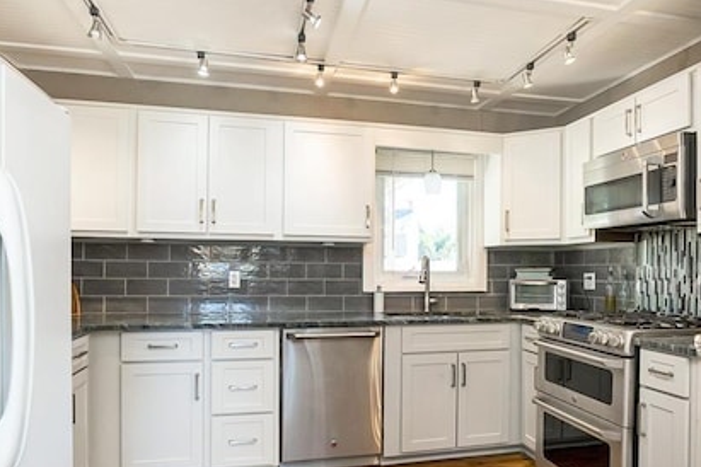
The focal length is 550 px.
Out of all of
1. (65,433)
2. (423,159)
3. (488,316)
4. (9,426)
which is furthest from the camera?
(423,159)

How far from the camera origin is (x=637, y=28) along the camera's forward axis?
9.15ft

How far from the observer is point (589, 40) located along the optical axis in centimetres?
292

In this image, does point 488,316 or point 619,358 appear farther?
point 488,316

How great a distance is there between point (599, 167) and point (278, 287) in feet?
7.36

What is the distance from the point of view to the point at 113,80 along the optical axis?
383 cm

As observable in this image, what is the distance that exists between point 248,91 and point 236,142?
53 cm

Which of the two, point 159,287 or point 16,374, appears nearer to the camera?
point 16,374

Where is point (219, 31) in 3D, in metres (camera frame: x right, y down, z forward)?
(-0.68, -1.06, 3.06)

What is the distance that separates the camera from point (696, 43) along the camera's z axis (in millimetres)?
2892

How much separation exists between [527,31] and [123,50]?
2.28m

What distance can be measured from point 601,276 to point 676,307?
2.43ft

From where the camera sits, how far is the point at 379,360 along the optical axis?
11.0ft

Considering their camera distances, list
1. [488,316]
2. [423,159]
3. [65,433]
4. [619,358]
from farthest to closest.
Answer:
1. [423,159]
2. [488,316]
3. [619,358]
4. [65,433]

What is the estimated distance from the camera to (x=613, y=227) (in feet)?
10.3

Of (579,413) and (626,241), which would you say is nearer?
(579,413)

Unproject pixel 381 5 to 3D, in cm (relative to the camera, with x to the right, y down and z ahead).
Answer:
(16, -108, 268)

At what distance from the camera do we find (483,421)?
3.46m

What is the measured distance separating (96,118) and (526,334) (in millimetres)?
2994

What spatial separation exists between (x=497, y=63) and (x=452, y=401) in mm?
2128

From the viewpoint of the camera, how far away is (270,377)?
10.7ft

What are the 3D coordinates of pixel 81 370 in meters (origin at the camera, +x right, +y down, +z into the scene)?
(-1.36, 0.71, 2.92)

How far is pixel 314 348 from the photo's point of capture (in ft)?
10.8
